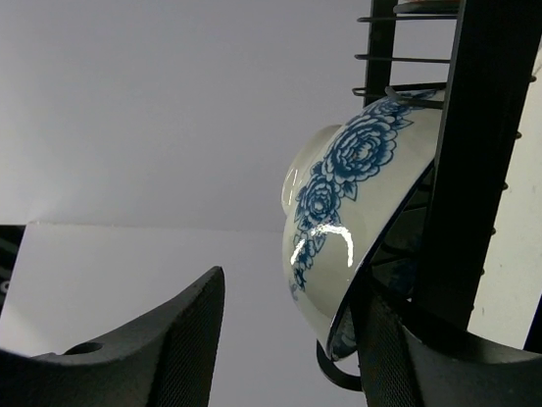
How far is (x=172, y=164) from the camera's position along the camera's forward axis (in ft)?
2.098

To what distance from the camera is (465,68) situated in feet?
0.307

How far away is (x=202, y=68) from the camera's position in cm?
43.5

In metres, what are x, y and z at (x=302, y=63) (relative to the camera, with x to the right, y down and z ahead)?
(0.033, -0.147, 0.409)

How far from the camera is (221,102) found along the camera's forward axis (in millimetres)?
484

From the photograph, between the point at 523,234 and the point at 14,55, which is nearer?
the point at 523,234

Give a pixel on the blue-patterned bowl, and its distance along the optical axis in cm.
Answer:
[347,211], 11.2 cm

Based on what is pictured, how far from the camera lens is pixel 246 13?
36.3 centimetres

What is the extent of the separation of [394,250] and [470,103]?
0.048 meters

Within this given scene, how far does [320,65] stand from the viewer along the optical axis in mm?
407

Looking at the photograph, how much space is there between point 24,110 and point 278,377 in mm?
627

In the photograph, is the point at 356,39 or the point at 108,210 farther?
the point at 108,210

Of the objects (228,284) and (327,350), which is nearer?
(327,350)

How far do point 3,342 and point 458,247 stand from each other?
37.09 inches

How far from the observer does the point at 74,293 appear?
2.693 feet

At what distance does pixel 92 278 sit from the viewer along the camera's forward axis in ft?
2.734

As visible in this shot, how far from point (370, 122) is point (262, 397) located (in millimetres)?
739

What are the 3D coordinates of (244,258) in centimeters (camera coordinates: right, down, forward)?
(-5.8, 12.3, 85.9)
